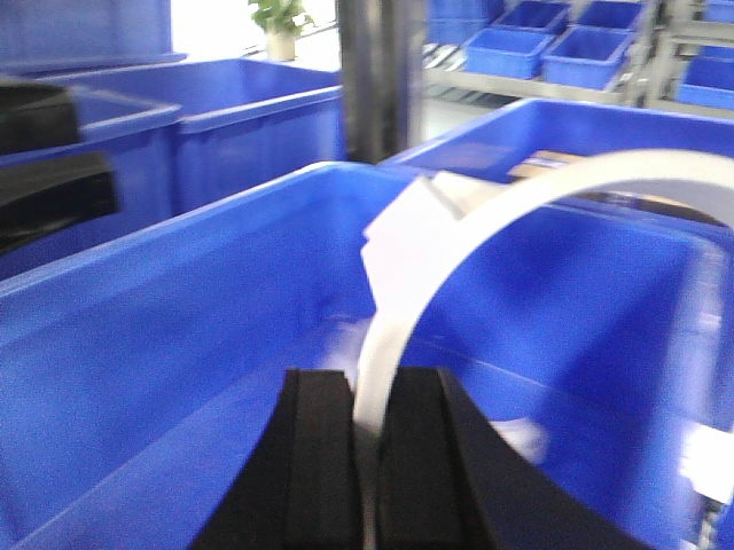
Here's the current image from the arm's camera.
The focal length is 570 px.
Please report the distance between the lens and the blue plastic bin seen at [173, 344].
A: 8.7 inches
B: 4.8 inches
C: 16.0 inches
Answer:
C: 16.0 inches
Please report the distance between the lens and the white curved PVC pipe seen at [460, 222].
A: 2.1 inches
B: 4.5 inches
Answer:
B: 4.5 inches
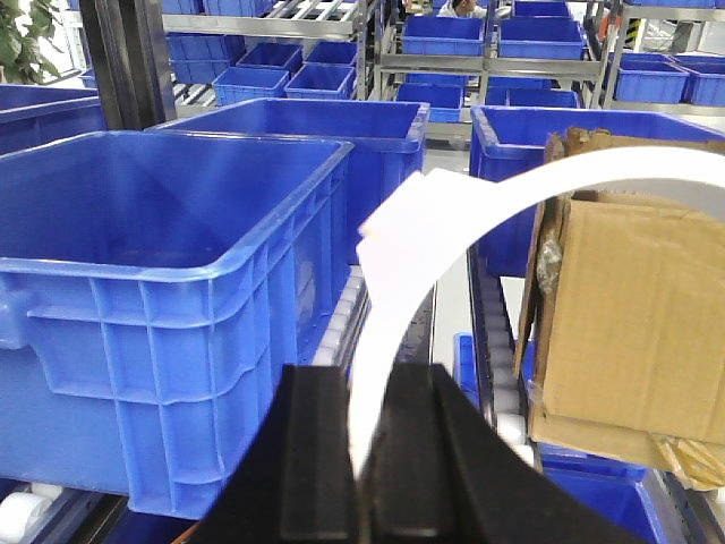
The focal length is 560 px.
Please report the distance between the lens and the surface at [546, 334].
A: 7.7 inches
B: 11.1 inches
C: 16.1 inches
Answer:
C: 16.1 inches
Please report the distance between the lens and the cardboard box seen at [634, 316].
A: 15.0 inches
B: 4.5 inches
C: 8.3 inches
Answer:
A: 15.0 inches
